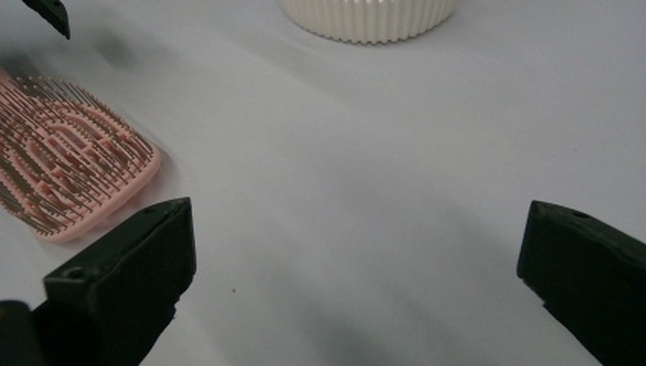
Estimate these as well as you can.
- pixel (550, 195) depth: 6.1 in
- farther target (pixel (643, 128), pixel (470, 314)): Pixel (643, 128)
- pixel (486, 151) depth value: 6.9 in
- relative depth pixel (140, 89) wrt pixel (43, 192): 2.8 in
- camera-to-pixel (131, 200) distance: 7.2 in
- direct distance pixel (643, 128)–pixel (486, 151): 3.2 in
